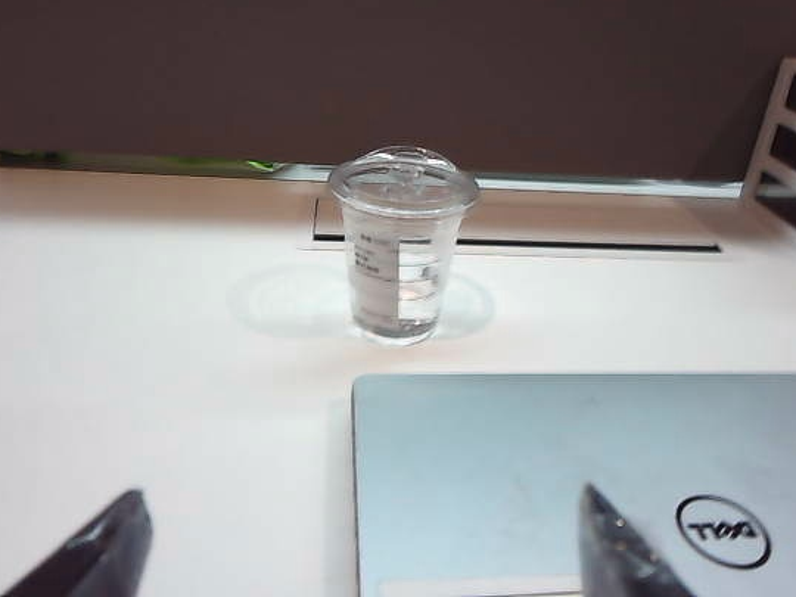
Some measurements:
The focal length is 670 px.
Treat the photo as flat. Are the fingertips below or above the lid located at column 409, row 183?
below
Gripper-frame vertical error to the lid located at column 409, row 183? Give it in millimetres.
85 down
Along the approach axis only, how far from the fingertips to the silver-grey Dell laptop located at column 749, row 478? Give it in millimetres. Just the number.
169
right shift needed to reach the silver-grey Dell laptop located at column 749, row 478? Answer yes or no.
yes
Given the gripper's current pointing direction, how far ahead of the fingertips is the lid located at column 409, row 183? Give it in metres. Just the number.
0.310
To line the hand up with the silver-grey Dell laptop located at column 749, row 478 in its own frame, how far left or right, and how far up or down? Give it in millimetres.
165 to the right; 179 down
